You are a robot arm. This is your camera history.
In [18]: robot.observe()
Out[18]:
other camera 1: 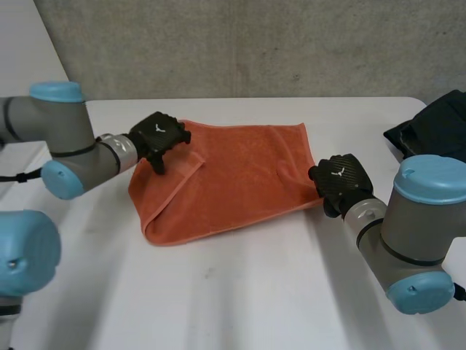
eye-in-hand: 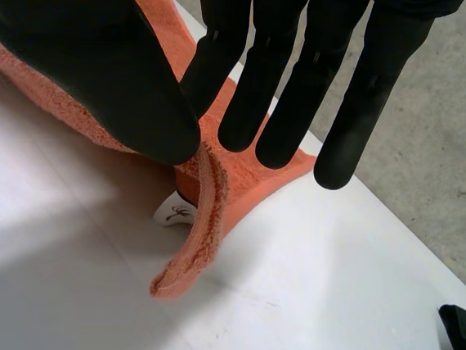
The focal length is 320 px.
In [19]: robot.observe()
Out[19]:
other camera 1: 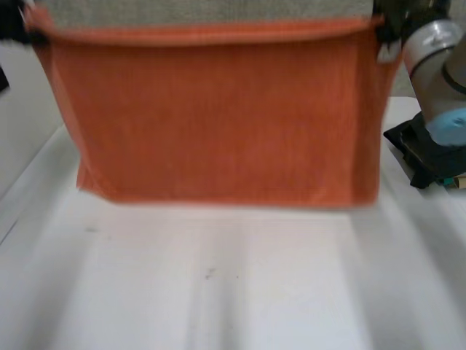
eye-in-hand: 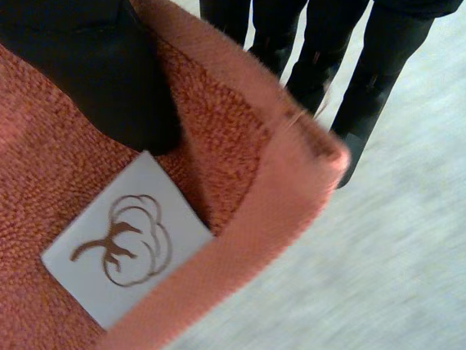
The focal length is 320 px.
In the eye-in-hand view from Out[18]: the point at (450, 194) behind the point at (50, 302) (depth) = 427 mm
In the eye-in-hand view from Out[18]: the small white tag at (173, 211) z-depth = 191 mm
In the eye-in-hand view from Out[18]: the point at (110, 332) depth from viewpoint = 133 mm
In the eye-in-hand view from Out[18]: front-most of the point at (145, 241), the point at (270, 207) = the point at (145, 241)
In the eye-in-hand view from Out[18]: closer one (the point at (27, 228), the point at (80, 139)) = the point at (27, 228)
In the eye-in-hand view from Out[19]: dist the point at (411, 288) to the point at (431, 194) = 152 mm
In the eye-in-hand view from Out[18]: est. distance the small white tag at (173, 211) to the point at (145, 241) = 24 mm
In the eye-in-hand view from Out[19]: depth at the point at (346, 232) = 509 mm
